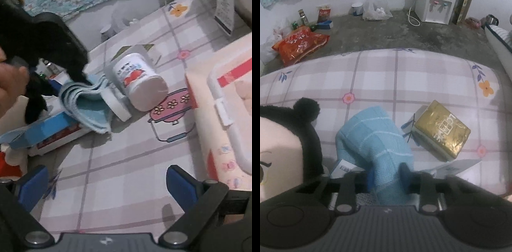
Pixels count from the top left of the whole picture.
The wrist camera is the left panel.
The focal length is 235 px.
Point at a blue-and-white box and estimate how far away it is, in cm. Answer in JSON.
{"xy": [53, 133], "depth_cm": 30.2}
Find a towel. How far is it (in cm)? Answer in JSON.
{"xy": [85, 102], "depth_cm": 29.2}
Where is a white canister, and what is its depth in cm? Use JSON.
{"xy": [141, 79], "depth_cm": 25.5}
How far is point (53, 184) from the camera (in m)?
0.306
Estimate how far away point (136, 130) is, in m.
0.277
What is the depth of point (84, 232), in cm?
22.0
